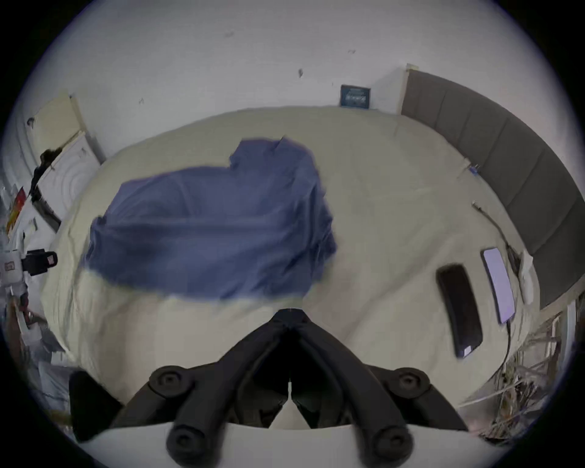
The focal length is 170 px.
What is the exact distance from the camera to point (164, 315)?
0.603ft

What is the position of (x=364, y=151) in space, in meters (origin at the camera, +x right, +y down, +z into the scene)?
(0.184, -0.214, 0.387)

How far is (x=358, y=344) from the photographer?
0.543 feet

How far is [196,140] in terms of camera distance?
1.678ft

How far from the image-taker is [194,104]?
70.3cm

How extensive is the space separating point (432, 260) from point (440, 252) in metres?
0.03

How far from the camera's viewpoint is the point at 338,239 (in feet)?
0.80

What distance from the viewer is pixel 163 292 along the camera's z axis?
0.652 ft

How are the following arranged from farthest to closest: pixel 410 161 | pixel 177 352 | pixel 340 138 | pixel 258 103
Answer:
pixel 258 103 → pixel 340 138 → pixel 410 161 → pixel 177 352

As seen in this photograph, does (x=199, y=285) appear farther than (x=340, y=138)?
No

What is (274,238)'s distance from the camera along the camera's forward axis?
21.8 centimetres

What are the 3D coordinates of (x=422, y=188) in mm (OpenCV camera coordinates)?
(284, -100, 302)

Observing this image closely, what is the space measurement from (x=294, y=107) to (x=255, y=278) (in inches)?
33.59

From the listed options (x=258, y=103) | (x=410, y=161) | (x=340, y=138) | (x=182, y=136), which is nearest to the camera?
(x=410, y=161)

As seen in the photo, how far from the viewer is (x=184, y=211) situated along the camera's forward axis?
272 millimetres

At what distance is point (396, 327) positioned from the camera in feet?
0.56

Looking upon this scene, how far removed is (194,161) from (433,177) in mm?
633

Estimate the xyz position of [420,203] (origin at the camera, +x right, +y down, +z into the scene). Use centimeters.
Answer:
(25.1, -6.0, 27.7)

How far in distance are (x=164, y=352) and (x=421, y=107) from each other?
1163 mm

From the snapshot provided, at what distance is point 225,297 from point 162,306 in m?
0.11

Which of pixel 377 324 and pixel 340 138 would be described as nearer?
pixel 377 324

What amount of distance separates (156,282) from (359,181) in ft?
1.30

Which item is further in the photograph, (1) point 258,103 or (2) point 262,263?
(1) point 258,103
